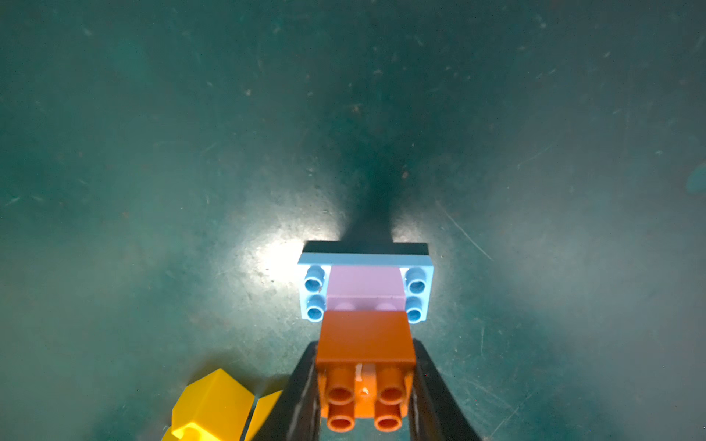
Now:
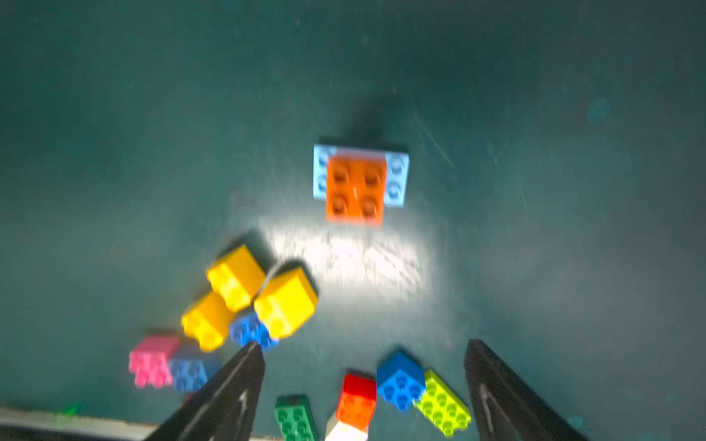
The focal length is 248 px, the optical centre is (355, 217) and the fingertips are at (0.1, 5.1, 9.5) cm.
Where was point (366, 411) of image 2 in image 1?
out of view
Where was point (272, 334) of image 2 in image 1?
out of view
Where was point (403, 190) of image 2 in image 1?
[426, 305]
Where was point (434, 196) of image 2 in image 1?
[465, 297]
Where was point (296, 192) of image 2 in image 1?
[279, 306]
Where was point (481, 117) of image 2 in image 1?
[534, 199]
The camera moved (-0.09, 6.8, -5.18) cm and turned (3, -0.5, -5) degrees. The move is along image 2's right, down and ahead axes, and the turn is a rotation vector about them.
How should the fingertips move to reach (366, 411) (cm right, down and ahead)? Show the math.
Match in image 1: out of view, so can't triangulate
Depth: about 22.8 cm
Right of the camera: about 1.0 cm
Down from the camera: about 16.7 cm
From the fingertips = (right, down, depth) - fingertips = (1.0, 16.7, 22.8) - (0.1, 5.1, 9.5) = (0.9, 11.6, 13.3) cm
Would the fingertips close on that exact spot? no
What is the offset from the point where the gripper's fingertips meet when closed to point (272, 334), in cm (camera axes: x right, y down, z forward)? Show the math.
Match in image 1: out of view, so can't triangulate
Depth: about 19.5 cm
Right of the camera: about -6.6 cm
Down from the camera: about 8.6 cm
From the fingertips = (right, down, depth) - fingertips = (-6.6, 8.6, 19.5) - (0.1, 5.1, 9.5) = (-6.7, 3.5, 10.0) cm
Would the fingertips close on that exact spot? no
